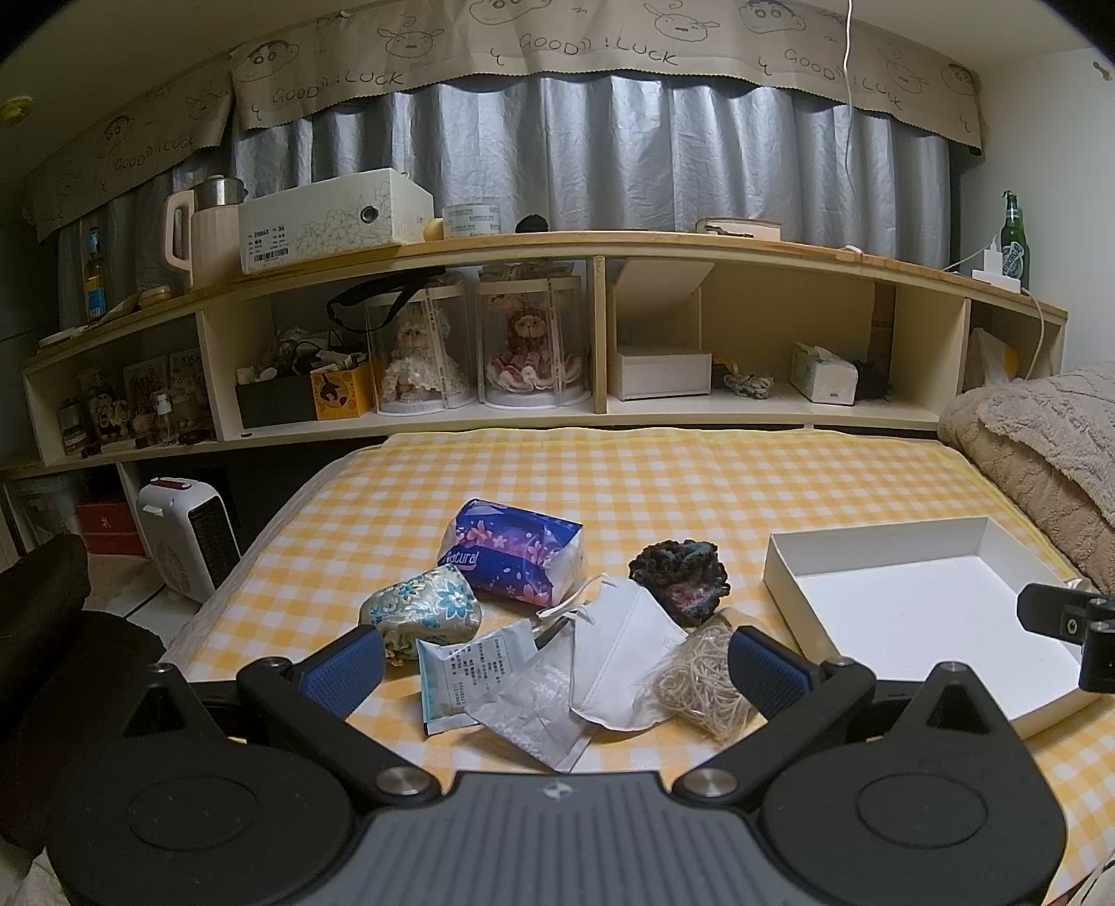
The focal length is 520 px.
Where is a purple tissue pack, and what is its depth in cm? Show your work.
Pixel: (520, 555)
Endpoints: (444, 534), (583, 572)
Apparent span = √((583 - 444)² + (572 - 534)²) = 144 px
True span ≈ 13.1 cm
Distance from the camera = focal length × true span / apparent span = 520 × 13.1 / 144 = 47.3 cm
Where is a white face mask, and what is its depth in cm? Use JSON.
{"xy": [625, 633], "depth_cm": 38.5}
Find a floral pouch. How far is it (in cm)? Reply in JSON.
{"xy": [435, 605], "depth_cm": 38.3}
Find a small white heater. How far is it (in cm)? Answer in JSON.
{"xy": [183, 520], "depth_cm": 67.8}
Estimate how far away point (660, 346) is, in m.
0.90
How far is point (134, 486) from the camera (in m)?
0.87
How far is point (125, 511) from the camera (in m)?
0.89
